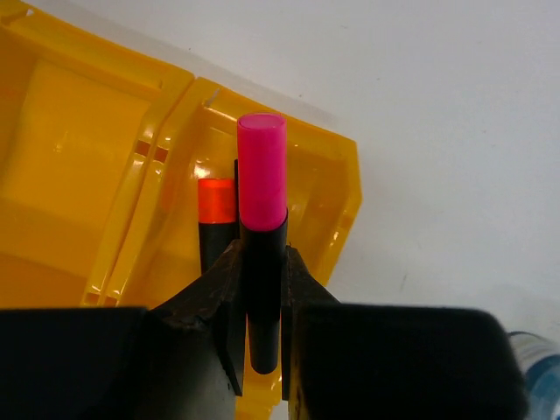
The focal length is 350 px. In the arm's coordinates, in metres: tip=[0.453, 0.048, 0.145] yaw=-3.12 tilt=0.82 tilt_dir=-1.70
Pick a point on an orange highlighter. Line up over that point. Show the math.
Orange highlighter: at (216, 214)
Where the gripper would land: (266, 251)
Offset right in the picture ≈ -0.025 m
Offset up in the picture ≈ 0.008 m
Picture right, in the arm's axes = (cos(yaw), sin(yaw)) = (cos(-3.12), sin(-3.12)) = (-1.000, -0.022)
Picture up, in the arm's axes = (-sin(yaw), cos(yaw)) = (0.022, -1.000)
Move = offset right · picture right + offset up · picture up = -0.025 · (-1.000, -0.022) + 0.008 · (0.022, -1.000) = (0.025, -0.007) m
New position = tip + move = (0.453, 0.048) + (0.025, -0.007) = (0.478, 0.041) m
Distance to move = √(0.025² + (-0.007)²) = 0.026 m
Already lined up (within 0.02 m)? 0.026 ≥ 0.02, so no
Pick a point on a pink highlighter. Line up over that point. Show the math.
Pink highlighter: at (261, 175)
Where the gripper would land: (266, 251)
Offset right in the picture ≈ -0.007 m
Offset up in the picture ≈ 0.032 m
Picture right, in the arm's axes = (cos(yaw), sin(yaw)) = (cos(-3.12), sin(-3.12)) = (-1.000, -0.022)
Picture up, in the arm's axes = (-sin(yaw), cos(yaw)) = (0.022, -1.000)
Move = offset right · picture right + offset up · picture up = -0.007 · (-1.000, -0.022) + 0.032 · (0.022, -1.000) = (0.008, -0.032) m
New position = tip + move = (0.453, 0.048) + (0.008, -0.032) = (0.461, 0.016) m
Distance to move = √(0.008² + (-0.032)²) = 0.033 m
Already lined up (within 0.02 m)? 0.033 ≥ 0.02, so no
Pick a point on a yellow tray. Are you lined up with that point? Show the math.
Yellow tray: at (80, 115)
Where the gripper would land: (266, 251)
Offset right in the picture ≈ -0.122 m
Offset up in the picture ≈ 0.080 m
Picture right, in the arm's axes = (cos(yaw), sin(yaw)) = (cos(-3.12), sin(-3.12)) = (-1.000, -0.022)
Picture up, in the arm's axes = (-sin(yaw), cos(yaw)) = (0.022, -1.000)
Move = offset right · picture right + offset up · picture up = -0.122 · (-1.000, -0.022) + 0.080 · (0.022, -1.000) = (0.124, -0.077) m
New position = tip + move = (0.453, 0.048) + (0.124, -0.077) = (0.577, -0.029) m
Distance to move = √(0.124² + (-0.077)²) = 0.146 m
Lined up (within 0.02 m)? 0.146 ≥ 0.02, so no
